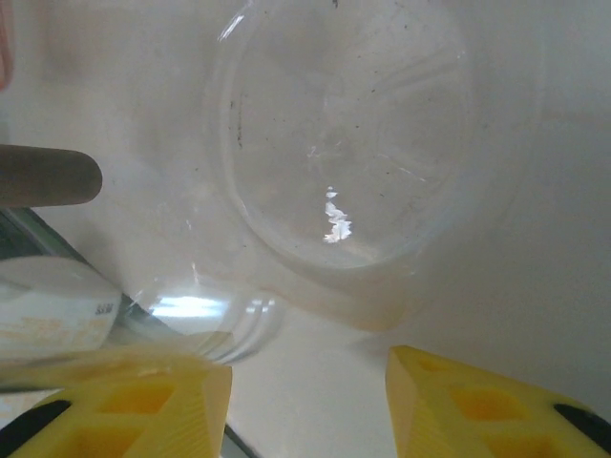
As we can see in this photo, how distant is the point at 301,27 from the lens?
0.366ft

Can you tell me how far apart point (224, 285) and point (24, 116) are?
0.22 meters

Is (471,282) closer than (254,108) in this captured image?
Yes

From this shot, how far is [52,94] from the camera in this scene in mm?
223

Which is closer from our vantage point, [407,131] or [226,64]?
[407,131]

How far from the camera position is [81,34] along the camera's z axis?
192 millimetres

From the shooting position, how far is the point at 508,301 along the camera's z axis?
87mm

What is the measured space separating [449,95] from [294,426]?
120mm

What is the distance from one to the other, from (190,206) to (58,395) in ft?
0.32

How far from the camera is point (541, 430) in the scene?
0.187ft

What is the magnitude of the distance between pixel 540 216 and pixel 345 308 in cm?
5.9

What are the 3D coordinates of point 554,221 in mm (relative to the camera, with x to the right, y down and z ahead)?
(54, -2, 80)

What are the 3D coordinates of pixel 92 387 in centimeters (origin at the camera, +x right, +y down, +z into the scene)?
(-3.9, 2.9, 6.8)

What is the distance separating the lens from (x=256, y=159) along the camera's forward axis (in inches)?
5.10

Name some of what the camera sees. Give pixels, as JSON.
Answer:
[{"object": "clear glass vessel", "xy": [344, 143]}, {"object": "brown stub handle", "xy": [48, 176]}]

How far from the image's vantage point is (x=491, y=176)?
0.09 m

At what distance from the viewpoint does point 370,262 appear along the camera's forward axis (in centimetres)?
10.8

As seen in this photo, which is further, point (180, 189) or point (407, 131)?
point (180, 189)
